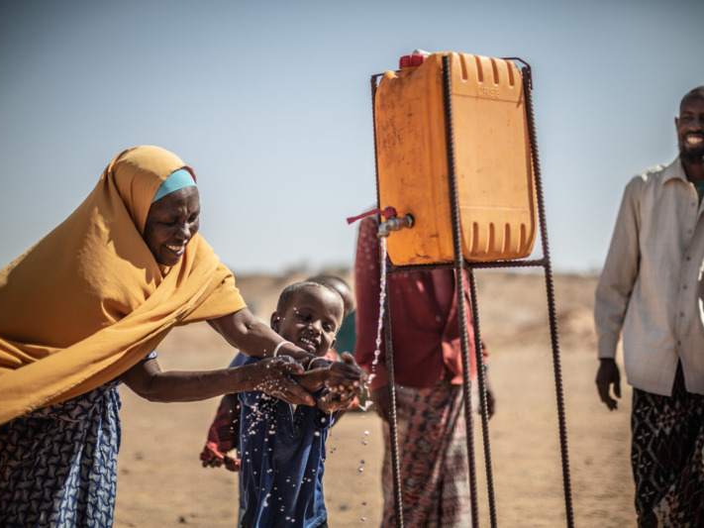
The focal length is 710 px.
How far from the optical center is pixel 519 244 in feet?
9.32

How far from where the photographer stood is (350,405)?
3068mm

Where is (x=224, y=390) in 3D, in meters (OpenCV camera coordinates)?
(-0.49, 0.49, 2.72)

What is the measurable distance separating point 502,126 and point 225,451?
6.75 feet

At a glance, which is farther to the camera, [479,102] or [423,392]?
[423,392]

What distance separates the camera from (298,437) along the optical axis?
315 cm

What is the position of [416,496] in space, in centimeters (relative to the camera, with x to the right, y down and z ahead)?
(36, 131, 399)

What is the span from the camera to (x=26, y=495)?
2631mm

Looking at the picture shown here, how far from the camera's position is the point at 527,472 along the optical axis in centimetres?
685

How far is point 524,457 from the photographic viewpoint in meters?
7.49

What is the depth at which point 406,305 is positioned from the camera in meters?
4.11

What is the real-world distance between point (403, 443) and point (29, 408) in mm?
2216

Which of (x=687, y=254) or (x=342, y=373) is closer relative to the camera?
(x=342, y=373)

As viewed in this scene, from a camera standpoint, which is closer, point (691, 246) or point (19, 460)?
point (19, 460)

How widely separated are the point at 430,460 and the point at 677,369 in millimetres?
1453

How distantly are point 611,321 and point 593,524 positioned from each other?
1.76m

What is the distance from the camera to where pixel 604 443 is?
7.88m

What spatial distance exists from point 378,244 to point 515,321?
24.1 metres

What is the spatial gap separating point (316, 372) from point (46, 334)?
1003 mm

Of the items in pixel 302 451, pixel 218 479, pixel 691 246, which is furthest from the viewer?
pixel 218 479

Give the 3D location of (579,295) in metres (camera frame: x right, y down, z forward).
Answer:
(8.95, 1.24, 27.80)

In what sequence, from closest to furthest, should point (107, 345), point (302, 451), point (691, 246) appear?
point (107, 345)
point (302, 451)
point (691, 246)

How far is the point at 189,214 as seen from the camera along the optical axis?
2832 mm
